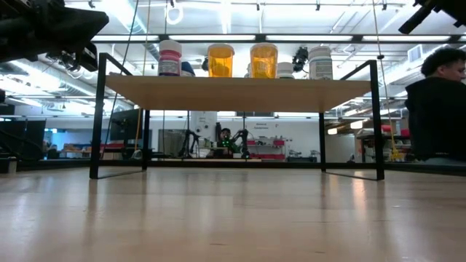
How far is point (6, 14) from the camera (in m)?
0.295
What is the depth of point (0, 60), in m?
0.374
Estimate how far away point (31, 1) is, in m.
0.352
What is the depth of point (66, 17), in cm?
35.6
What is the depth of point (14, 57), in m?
0.376
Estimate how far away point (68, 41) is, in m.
0.381
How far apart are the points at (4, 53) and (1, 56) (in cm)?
1.0
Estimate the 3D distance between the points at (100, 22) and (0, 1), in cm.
11.2
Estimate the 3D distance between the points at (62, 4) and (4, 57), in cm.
12.9
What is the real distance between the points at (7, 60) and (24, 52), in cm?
4.1
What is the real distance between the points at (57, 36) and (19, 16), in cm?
4.8
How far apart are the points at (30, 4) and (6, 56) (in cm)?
10.3
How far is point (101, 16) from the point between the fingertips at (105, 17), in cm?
0.8
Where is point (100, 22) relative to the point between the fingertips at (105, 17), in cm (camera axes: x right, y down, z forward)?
-0.6, 1.0, -0.5
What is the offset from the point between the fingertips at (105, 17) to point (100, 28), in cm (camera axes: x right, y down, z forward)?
-1.1, 1.5, 0.5
